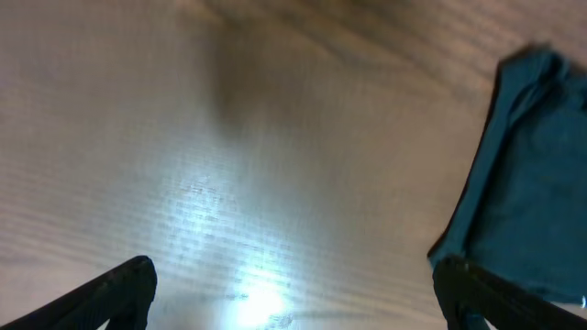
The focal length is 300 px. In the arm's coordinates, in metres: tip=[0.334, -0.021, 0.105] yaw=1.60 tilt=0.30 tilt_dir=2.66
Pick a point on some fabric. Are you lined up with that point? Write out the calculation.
Fabric: at (516, 230)
Where the gripper would land: (269, 181)
Offset right in the picture ~ 0.203 m
Offset up in the picture ~ -0.047 m
Picture right, in the arm's axes = (cos(yaw), sin(yaw)) = (cos(1.60), sin(1.60)) = (-0.029, 1.000)
Picture up, in the arm's axes = (-sin(yaw), cos(yaw)) = (-1.000, -0.029)
Move = offset right * picture right + offset up * picture up = 0.203 * (-0.029, 1.000) + (-0.047) * (-1.000, -0.029) = (0.041, 0.204) m
New position = tip + move = (0.334, -0.021) + (0.041, 0.204) = (0.375, 0.183) m
Distance to move = sqrt(0.041**2 + 0.204**2) = 0.208 m
Lined up (within 0.02 m)? 0.208 >= 0.02, so no
